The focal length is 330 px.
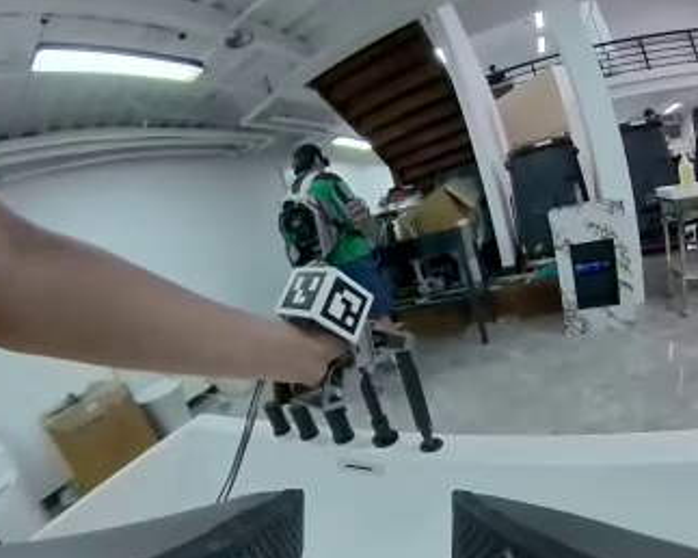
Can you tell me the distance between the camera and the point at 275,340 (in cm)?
33.1

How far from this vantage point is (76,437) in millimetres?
1461

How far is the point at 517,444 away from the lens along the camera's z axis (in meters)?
0.451

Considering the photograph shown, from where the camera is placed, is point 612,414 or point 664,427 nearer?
point 664,427

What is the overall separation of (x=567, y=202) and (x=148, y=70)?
3.150 meters

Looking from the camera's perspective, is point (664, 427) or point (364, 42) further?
point (364, 42)

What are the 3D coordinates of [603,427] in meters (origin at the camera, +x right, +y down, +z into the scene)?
(1.039, 0.567, 1.014)

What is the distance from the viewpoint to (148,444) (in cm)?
179.0

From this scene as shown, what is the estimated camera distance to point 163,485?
0.805 m

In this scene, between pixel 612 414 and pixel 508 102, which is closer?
pixel 612 414

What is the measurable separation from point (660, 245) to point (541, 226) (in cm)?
96.5

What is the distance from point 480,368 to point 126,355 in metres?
1.971

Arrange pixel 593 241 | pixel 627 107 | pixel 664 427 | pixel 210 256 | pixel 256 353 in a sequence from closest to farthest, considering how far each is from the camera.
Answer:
pixel 256 353
pixel 664 427
pixel 593 241
pixel 210 256
pixel 627 107

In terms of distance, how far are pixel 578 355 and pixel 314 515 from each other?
5.661ft

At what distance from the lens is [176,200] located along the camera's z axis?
3329 mm

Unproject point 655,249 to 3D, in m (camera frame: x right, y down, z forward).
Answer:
(2.336, -0.325, 1.948)

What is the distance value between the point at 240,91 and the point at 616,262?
3.470 m

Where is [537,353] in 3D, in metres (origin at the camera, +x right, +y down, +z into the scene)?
(1.168, 0.434, 1.803)

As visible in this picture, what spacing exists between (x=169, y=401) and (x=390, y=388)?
5.377 feet

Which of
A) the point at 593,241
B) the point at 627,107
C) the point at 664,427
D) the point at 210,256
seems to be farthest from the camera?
the point at 627,107

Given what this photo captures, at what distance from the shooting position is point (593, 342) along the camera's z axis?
1.667 meters

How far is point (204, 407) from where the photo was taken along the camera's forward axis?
273.2 cm

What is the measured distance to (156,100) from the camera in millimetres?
2774
